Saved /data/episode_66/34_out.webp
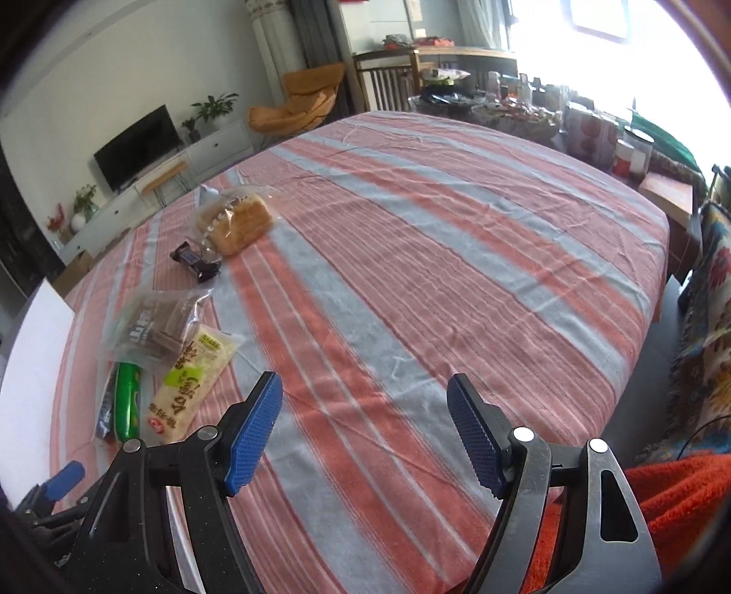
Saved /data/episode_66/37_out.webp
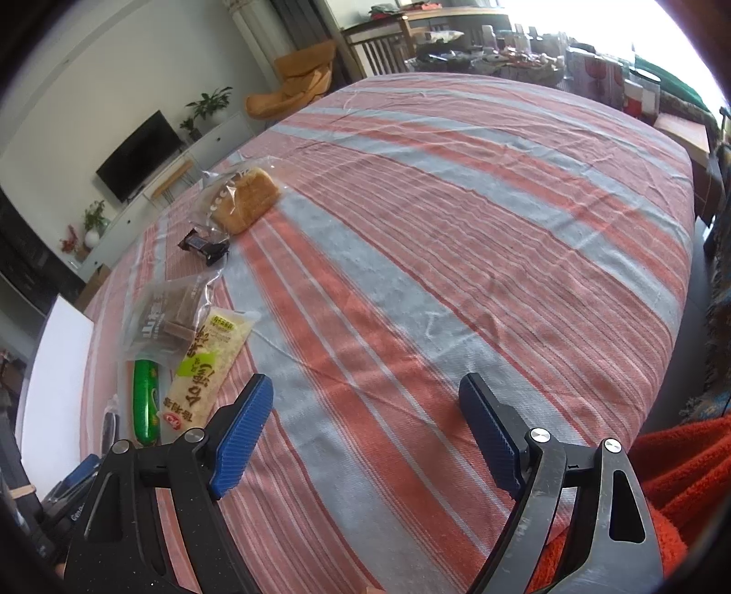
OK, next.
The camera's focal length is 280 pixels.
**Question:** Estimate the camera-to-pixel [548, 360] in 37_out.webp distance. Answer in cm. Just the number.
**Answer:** 11.1

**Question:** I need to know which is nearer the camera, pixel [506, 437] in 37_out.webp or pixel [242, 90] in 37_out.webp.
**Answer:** pixel [506, 437] in 37_out.webp

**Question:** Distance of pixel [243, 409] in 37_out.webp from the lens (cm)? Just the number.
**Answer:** 9.1

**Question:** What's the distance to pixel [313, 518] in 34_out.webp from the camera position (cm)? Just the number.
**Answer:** 11.7

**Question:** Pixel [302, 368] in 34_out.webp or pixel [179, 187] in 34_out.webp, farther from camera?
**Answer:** pixel [179, 187] in 34_out.webp

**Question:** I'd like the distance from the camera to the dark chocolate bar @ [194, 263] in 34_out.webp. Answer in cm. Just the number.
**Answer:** 27.0

